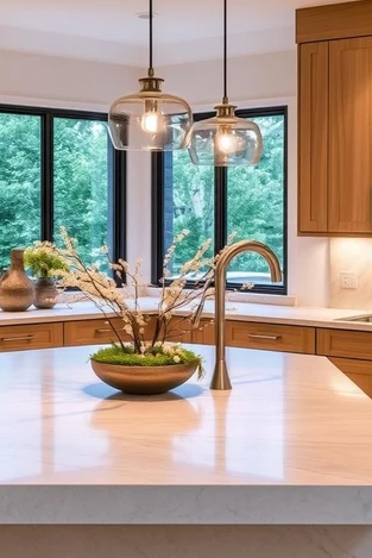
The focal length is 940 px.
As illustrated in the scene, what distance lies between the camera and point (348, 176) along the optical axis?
207 inches

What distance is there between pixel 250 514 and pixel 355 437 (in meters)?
0.50

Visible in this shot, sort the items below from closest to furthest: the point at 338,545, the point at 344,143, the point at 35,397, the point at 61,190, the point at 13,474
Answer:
the point at 13,474
the point at 338,545
the point at 35,397
the point at 344,143
the point at 61,190

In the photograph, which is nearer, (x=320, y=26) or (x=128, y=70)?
(x=320, y=26)

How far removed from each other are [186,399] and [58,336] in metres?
2.77

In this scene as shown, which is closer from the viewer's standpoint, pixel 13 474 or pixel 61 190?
pixel 13 474

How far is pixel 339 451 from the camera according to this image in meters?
2.15

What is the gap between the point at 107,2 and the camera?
16.8 ft

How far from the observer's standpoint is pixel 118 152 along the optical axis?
651 centimetres

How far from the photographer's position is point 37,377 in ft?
10.1

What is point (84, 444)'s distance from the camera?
2.19 meters

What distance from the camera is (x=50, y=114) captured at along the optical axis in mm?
6142

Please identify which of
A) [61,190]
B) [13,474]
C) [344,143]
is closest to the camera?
[13,474]

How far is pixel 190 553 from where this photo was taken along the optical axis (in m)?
2.29

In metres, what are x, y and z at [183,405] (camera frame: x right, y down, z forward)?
(-0.01, 0.36, 2.67)

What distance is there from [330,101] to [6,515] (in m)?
3.89

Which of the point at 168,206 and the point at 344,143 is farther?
the point at 168,206

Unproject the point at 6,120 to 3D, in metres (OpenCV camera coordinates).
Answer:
(-1.14, -1.00, 5.96)

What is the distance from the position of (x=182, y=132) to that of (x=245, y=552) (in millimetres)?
1232

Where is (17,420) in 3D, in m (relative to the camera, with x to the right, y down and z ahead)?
(-0.44, 0.37, 2.42)

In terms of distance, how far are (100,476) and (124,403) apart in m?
0.74

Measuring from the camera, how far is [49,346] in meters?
5.43

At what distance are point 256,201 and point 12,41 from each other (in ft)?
6.04
